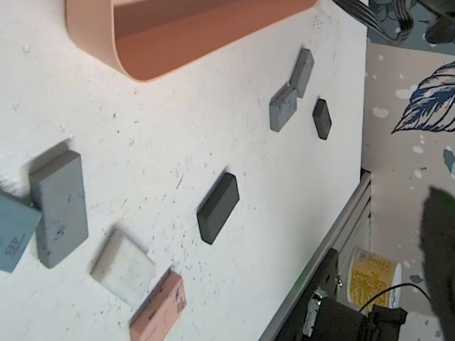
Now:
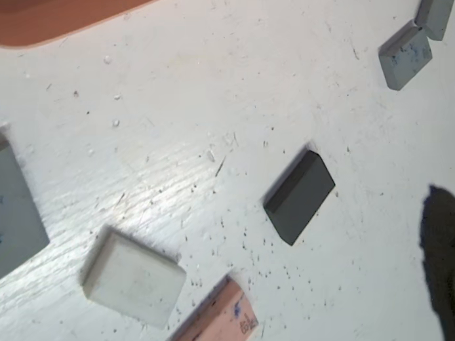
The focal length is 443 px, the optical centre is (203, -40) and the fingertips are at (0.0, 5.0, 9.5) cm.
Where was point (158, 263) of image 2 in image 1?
[143, 255]
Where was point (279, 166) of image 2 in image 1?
[209, 184]
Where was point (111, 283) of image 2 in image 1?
[116, 270]
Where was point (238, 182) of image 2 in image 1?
[187, 194]
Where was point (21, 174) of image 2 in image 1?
[82, 178]
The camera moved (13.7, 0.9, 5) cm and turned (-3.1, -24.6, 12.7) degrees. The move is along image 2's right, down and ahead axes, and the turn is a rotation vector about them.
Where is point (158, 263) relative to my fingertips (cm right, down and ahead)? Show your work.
Match in image 1: (143, 255)
Lens distortion: small
Without the rotation = (143, 255) rotated by (3.1, 24.6, -12.7) degrees = (403, 224)
Shift in x = 403 − 158 = 245 px
Pixels from centre = 403 − 203 = 200 px
Depth = (focal length × move right − pixels from centre × move ahead) ÷ shift = (443 × 13.7 − 200 × 5) ÷ 245 = (6069.1 − 1000) ÷ 245 = 5069.1 ÷ 245 = 20.7 cm
Right of the camera ≈ -2.1 cm
Down from the camera ≈ 13.3 cm
Offset = (right, down, depth) − fingertips = (-2.1, 13.3, 20.7) − (0.0, 5.0, 9.5) = (-2.1, 8.3, 11.2) cm
Is that point where the fingertips would close? no
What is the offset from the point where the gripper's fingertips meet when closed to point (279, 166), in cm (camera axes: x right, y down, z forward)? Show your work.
Match in image 1: (209, 184)
Lens distortion: small
Without the rotation = (209, 184) rotated by (3.1, 24.6, -12.7) degrees = (463, 152)
Shift in x = 463 − 279 = 184 px
Pixels from centre = 463 − 203 = 260 px
Depth = (focal length × move right − pixels from centre × move ahead) ÷ shift = (443 × 13.7 − 260 × 5) ÷ 184 = (6069.1 − 1300) ÷ 184 = 4769.1 ÷ 184 = 25.9 cm
Right of the camera ≈ 4.4 cm
Down from the camera ≈ 11.3 cm
Offset = (right, down, depth) − fingertips = (4.4, 11.3, 25.9) − (0.0, 5.0, 9.5) = (4.4, 6.3, 16.4) cm
Is that point where the fingertips would close? no
